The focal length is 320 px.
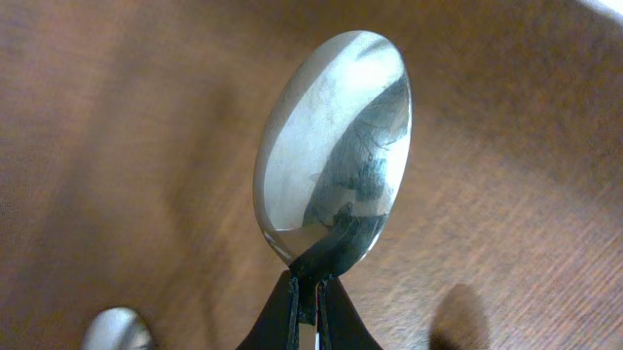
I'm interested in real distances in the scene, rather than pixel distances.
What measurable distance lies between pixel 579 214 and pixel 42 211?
0.784 feet

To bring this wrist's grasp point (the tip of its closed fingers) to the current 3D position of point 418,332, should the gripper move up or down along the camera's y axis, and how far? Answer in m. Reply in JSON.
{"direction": "down", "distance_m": 0.037}

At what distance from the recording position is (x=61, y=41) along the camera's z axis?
133mm

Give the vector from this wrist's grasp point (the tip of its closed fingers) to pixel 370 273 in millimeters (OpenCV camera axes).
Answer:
(27, 10, 44)

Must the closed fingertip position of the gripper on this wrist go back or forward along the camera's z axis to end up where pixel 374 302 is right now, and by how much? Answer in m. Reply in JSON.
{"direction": "forward", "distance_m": 0.047}

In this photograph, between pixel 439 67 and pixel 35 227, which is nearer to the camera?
pixel 439 67

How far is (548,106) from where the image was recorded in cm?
11.8

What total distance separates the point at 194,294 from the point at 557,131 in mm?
171

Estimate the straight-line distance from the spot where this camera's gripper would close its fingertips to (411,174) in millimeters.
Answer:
63

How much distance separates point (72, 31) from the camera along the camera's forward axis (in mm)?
132

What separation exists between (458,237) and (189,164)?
11.9 cm

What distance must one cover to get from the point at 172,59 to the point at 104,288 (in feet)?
0.38

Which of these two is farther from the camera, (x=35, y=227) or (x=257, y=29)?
(x=35, y=227)

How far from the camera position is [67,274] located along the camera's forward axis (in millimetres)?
157

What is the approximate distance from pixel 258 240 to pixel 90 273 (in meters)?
0.09

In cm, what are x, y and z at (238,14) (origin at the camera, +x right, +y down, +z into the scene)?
(-2.9, -6.4, 12.3)

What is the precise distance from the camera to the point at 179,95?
5.22 inches

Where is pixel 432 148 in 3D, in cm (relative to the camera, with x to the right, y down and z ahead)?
(4.8, -1.1, 12.6)

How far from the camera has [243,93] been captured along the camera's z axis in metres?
0.13

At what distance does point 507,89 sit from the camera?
119mm

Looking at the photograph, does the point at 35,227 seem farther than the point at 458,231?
Yes

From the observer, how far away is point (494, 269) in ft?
0.44

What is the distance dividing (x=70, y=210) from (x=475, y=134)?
0.18 m

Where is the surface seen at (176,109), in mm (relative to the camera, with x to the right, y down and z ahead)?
(-58, -28, 134)

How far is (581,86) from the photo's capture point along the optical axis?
11.6 cm
